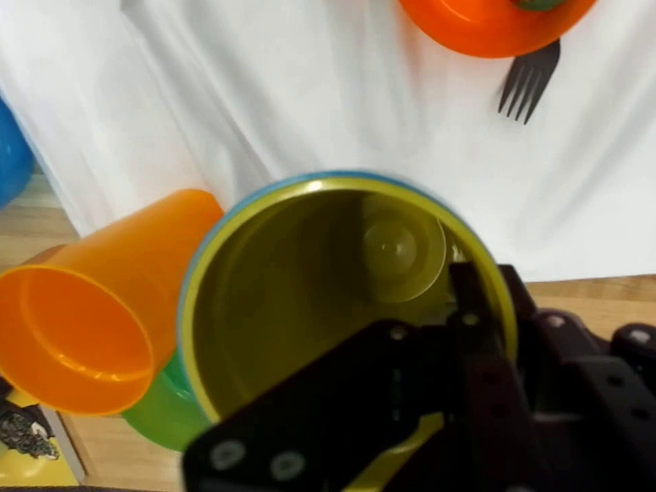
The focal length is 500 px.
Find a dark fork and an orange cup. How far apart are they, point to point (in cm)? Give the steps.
Dark fork: pixel (531, 78), depth ≈ 31.5 cm
Orange cup: pixel (95, 308), depth ≈ 28.7 cm
Offset in the image plane ≈ 29.4 cm
Depth offset = 31.5 - 28.7 = 2.8 cm
Distance = √(offset in the image plane² + depth offset²) = √(29.4² + 2.8²) = 29.5 cm
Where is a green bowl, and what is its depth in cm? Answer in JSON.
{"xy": [166, 410], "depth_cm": 42.4}
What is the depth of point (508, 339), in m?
0.131
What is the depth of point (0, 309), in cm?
25.0
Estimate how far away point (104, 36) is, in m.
0.323
